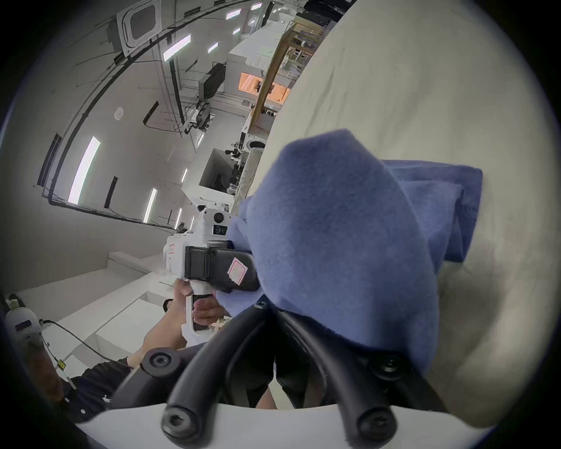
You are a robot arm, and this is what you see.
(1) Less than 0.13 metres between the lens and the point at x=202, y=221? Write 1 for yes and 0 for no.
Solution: 0
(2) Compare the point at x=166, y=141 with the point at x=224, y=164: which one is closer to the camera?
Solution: point at x=166, y=141
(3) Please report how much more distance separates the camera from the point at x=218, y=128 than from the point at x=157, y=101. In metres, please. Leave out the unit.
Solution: 2.51
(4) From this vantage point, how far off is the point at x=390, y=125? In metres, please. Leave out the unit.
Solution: 0.09
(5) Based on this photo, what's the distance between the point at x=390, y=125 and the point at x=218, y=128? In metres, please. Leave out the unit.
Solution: 8.70
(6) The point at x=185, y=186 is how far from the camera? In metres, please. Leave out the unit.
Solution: 6.52
